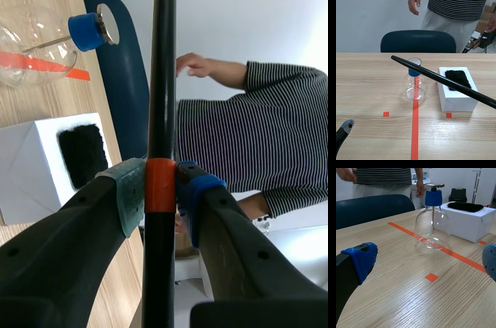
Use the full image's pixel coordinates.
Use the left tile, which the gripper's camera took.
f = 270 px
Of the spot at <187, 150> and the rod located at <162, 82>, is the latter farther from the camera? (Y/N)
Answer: N
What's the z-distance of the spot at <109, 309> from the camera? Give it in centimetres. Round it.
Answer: Estimated at 52 cm.
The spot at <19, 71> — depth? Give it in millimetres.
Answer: Close to 335 mm.
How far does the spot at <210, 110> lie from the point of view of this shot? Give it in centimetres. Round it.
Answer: Approximately 81 cm.
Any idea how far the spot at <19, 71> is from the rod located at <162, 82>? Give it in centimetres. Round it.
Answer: Best guess: 29 cm.
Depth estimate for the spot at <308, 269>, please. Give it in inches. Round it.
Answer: It's 85 in away.
